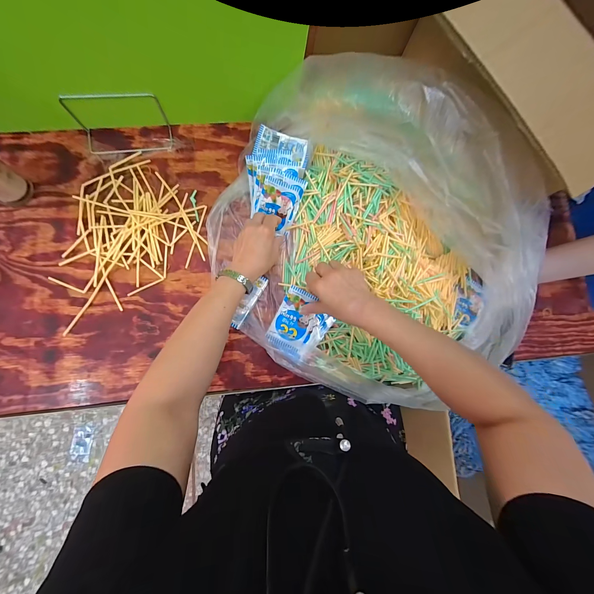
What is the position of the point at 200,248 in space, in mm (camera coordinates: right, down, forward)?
(-179, -90, 470)

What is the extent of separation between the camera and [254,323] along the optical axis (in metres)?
0.463

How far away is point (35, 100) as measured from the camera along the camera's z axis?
57.7 centimetres

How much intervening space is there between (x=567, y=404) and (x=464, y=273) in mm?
602

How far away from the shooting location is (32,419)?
931 millimetres

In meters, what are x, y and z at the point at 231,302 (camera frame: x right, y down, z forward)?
(-0.092, 0.008, 0.356)

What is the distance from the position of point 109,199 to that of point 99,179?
44mm

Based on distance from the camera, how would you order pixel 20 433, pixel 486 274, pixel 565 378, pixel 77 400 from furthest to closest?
pixel 20 433 → pixel 565 378 → pixel 486 274 → pixel 77 400

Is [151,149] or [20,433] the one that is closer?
[151,149]

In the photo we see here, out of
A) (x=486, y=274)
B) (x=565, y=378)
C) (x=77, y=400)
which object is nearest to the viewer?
(x=77, y=400)

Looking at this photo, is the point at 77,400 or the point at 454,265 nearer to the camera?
the point at 77,400

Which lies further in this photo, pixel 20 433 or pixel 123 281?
pixel 20 433

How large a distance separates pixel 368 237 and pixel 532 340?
437 mm

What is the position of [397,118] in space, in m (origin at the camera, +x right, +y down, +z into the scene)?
(0.147, -0.261, 0.368)

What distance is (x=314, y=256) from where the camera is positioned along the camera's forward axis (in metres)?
0.479

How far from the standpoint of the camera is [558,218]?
2.080 feet

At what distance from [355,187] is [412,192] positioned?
0.101m

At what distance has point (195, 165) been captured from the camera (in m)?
0.496

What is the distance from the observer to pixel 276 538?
0.177 m

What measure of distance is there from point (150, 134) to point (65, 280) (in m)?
0.315

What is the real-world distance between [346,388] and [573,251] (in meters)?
0.541

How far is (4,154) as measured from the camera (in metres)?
0.444

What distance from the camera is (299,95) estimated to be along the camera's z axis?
1.471ft
